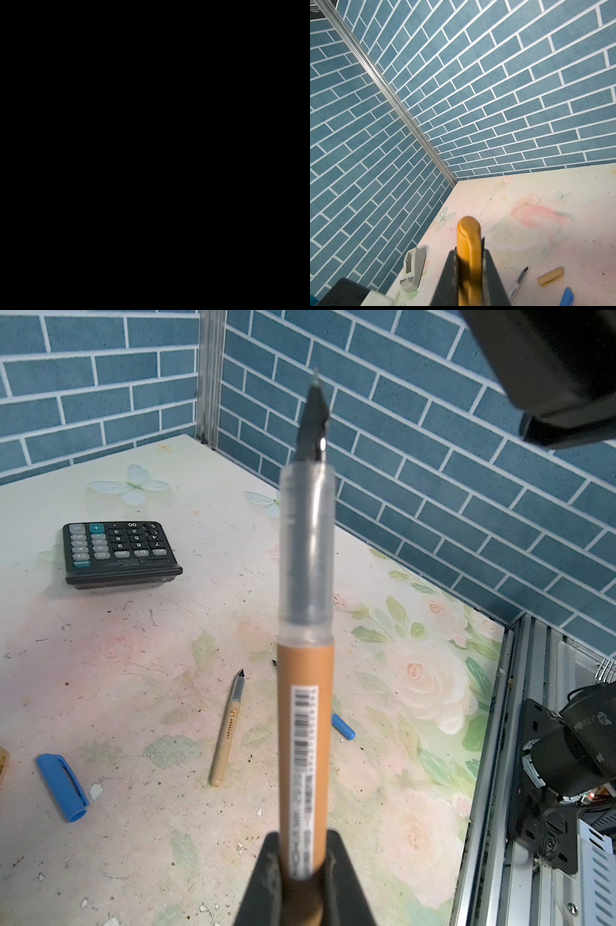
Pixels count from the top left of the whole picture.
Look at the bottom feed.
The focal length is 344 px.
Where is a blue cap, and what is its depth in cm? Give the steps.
Location: (62, 787)
Edge pixels: (47, 753), (80, 818)
Apparent size = sqrt((80 - 47)**2 + (818 - 753)**2) = 73 px
Actual size ~ 5.9 cm
Distance from the camera = focal length * actual size / apparent size = 344 * 5.9 / 73 = 27.8 cm
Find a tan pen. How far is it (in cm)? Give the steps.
Location: (226, 731)
Edge pixels: (214, 786), (242, 669)
Apparent size = sqrt((242 - 214)**2 + (786 - 669)**2) = 120 px
Actual size ~ 11.9 cm
Distance from the camera = focal length * actual size / apparent size = 344 * 11.9 / 120 = 34.1 cm
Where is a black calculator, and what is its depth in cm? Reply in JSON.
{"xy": [119, 553], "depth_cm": 42.2}
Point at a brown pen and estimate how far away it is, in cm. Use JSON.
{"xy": [305, 694], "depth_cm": 7.1}
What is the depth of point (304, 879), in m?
0.079
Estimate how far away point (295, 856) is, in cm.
7.8
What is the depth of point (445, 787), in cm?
37.7
